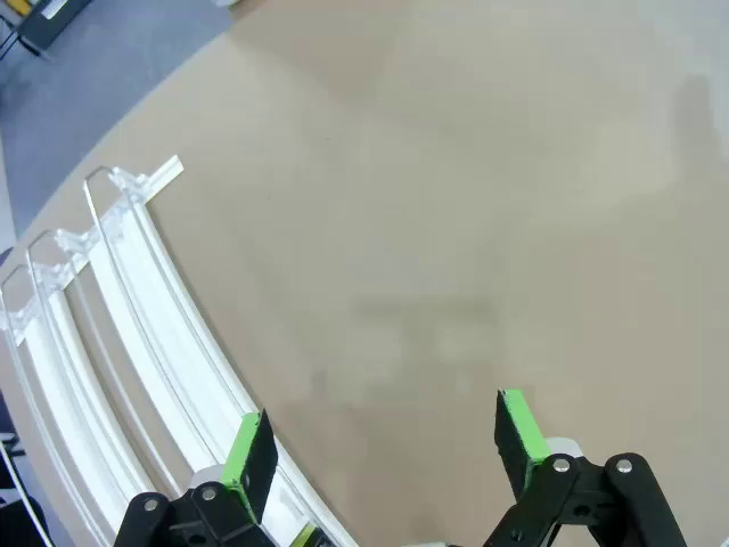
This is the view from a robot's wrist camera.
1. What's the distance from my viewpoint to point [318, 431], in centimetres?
about 24.5 centimetres
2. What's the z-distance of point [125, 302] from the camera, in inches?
about 10.8 inches
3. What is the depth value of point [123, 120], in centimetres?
about 30.6 centimetres
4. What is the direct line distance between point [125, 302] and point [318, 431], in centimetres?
about 17.1 centimetres
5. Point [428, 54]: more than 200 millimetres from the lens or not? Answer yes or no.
yes
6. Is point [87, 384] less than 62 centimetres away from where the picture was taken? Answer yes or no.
yes
